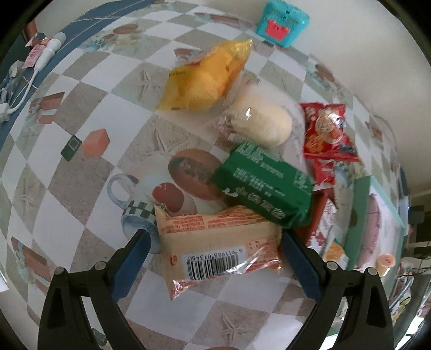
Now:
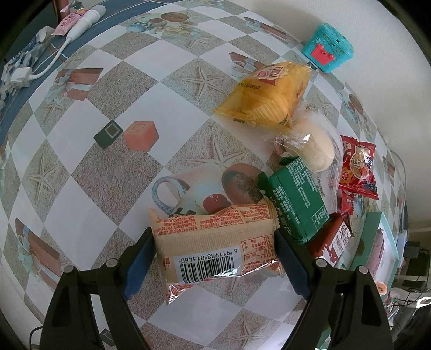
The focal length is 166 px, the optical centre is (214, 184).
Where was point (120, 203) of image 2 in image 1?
[84, 206]
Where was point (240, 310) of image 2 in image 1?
[214, 301]
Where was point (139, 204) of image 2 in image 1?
[99, 203]
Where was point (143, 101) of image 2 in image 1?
[97, 112]
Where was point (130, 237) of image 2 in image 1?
[95, 235]
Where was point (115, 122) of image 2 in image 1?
[75, 136]
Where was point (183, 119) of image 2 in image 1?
[129, 121]
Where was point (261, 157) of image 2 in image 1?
[208, 139]
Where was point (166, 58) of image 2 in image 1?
[115, 69]
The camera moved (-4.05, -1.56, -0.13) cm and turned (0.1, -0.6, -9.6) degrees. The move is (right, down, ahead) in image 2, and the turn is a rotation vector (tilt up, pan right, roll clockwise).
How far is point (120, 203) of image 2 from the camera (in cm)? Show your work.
In image 1: (84, 206)
Lens distortion: too large to triangulate
Depth by eye ≈ 11.4 cm
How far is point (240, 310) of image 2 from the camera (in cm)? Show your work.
In image 1: (214, 301)
Lens distortion: too large to triangulate
Depth by eye ≈ 12.2 cm
